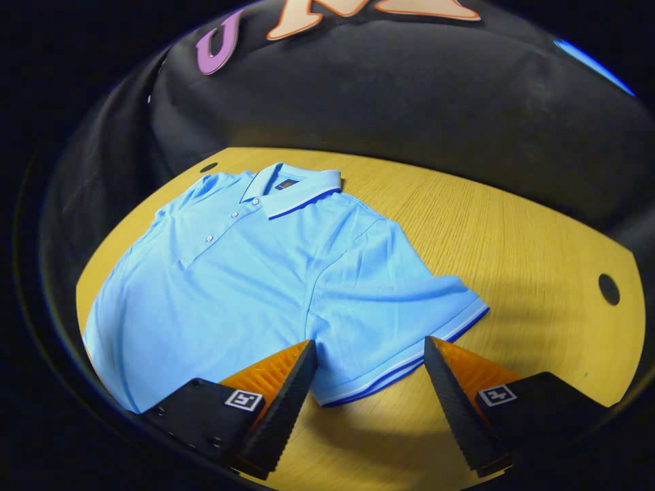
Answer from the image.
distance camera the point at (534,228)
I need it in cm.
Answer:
16.9 centimetres.
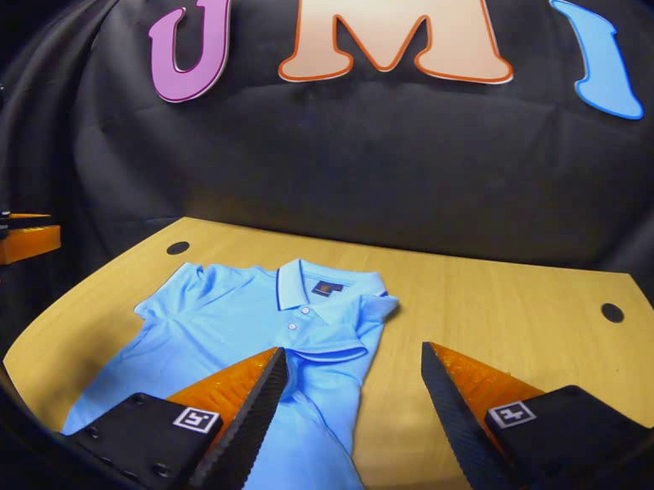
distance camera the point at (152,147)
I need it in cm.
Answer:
46.6 centimetres.
